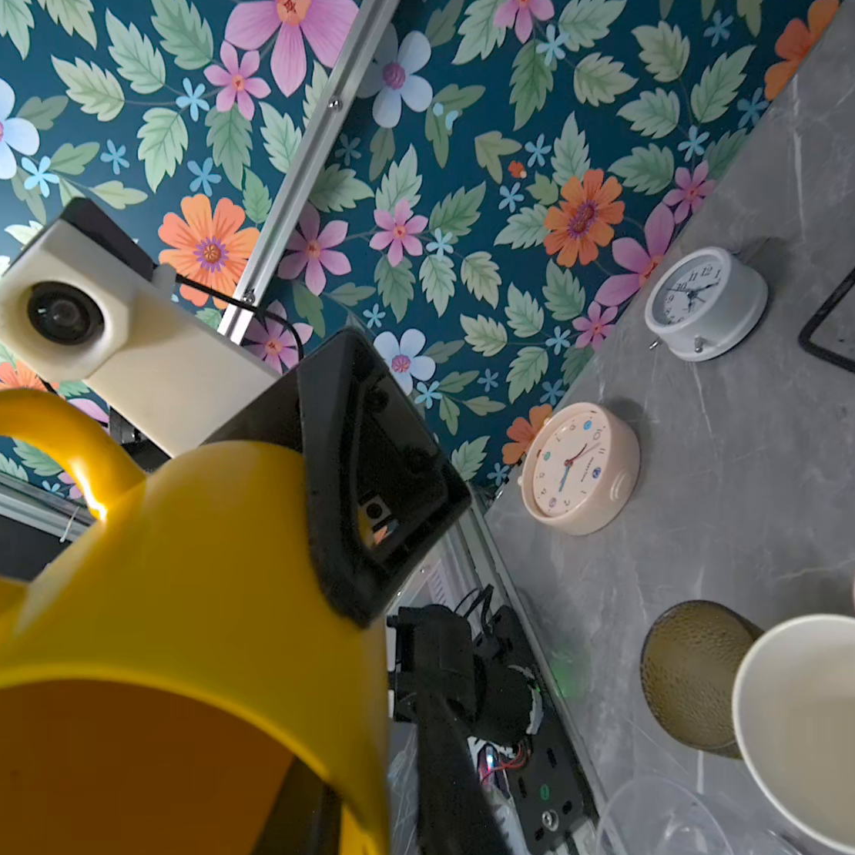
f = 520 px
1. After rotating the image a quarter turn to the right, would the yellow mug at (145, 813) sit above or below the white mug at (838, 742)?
above
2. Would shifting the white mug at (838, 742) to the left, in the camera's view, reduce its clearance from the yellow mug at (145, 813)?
yes
